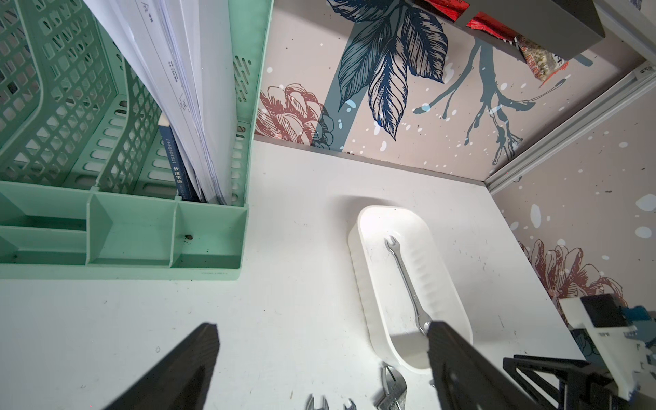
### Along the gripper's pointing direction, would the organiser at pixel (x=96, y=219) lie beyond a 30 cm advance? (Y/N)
N.

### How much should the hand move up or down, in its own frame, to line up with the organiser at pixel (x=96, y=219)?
The gripper should go 4.9 cm down.

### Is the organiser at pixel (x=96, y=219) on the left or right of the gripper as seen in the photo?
The answer is left.

